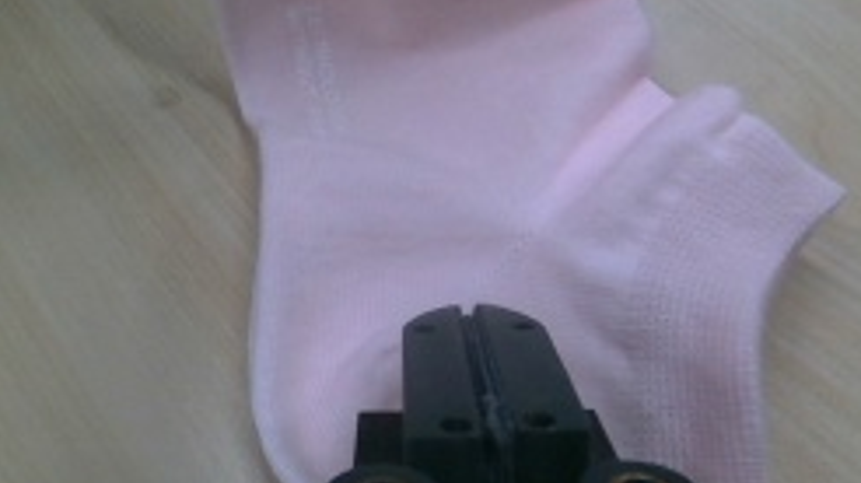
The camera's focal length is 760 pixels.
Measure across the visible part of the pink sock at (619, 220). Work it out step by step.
Actual size ≈ 8.3 cm
Endpoints: (264, 220), (813, 220)
Size in pixels = 813 − 264 = 549 px
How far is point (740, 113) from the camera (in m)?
0.116
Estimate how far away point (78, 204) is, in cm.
14.3
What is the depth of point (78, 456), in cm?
11.7
